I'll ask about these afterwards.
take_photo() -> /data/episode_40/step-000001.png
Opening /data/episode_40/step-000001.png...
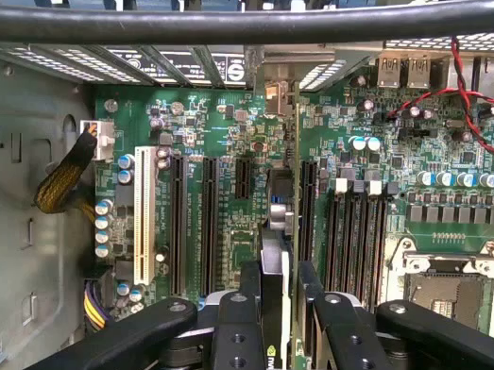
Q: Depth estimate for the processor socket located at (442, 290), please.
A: Roughly 244 millimetres from the viewpoint.
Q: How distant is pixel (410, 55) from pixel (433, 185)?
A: Looks like 86 millimetres.
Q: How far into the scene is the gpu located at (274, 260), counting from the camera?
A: Roughly 140 millimetres.
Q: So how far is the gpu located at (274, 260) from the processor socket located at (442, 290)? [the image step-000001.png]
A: Roughly 163 millimetres in a straight line.
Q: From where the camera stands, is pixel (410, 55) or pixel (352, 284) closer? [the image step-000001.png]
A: Pixel (410, 55) is closer.
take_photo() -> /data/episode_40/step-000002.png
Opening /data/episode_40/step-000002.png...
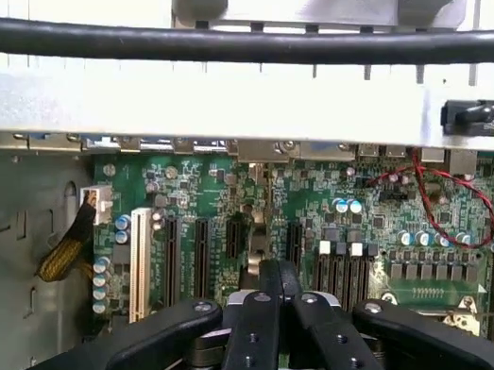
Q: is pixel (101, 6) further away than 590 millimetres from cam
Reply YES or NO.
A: NO
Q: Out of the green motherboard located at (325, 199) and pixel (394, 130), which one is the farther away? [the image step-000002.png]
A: I'd go with the green motherboard located at (325, 199).
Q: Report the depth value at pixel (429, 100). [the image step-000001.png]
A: Around 231 millimetres.
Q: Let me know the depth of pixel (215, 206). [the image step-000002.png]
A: Roughly 253 millimetres from the viewpoint.
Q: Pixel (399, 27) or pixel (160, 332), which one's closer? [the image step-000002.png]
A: Pixel (160, 332) is nearer.
